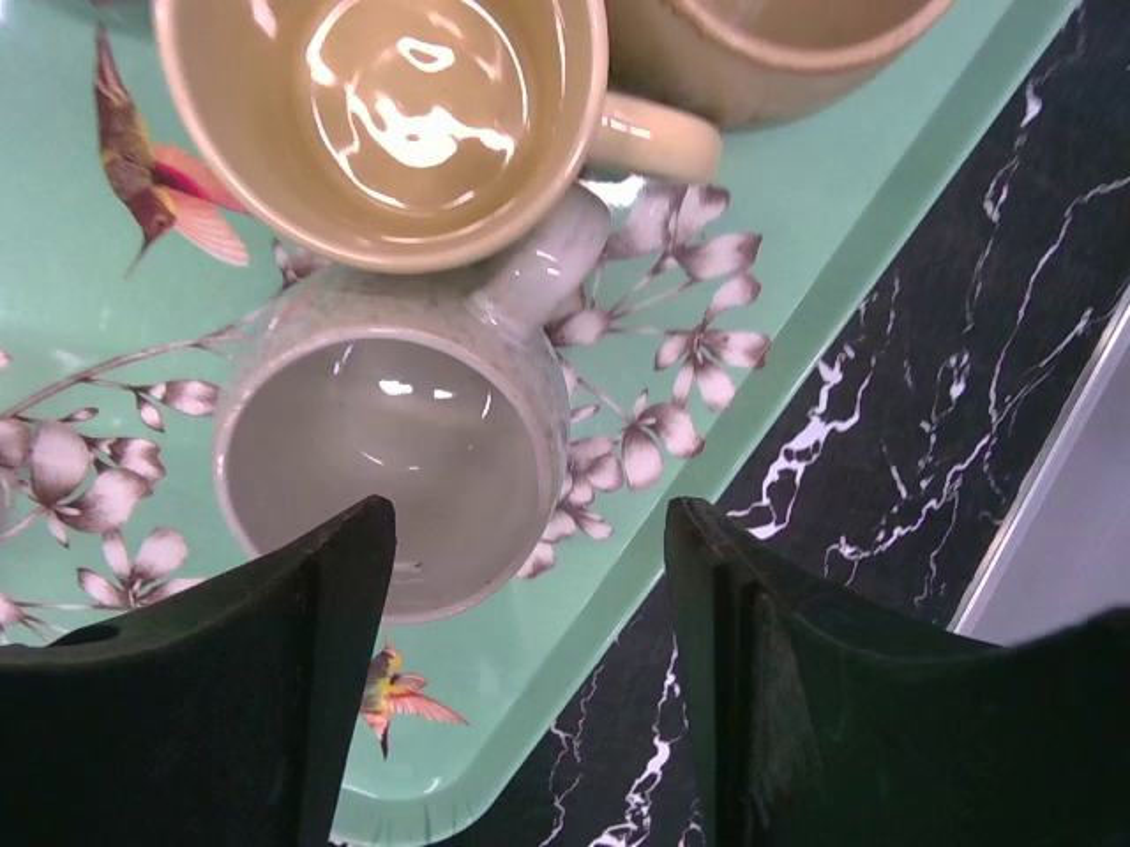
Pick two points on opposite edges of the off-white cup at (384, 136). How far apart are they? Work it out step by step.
Actual span ≈ 11.0 cm
Endpoints: (191, 136), (717, 136)
Span in pixels = 717 - 191 = 526 px
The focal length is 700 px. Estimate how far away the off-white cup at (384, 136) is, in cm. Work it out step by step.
Depth = focal length * actual span / span in pixels = 700 * 11.0 / 526 = 14.6 cm
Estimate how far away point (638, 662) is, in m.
0.31
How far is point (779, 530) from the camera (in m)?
0.29
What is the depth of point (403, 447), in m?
0.25
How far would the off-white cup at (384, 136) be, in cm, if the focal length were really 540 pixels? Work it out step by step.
Depth = focal length * actual span / span in pixels = 540 * 11.0 / 526 = 11.3 cm
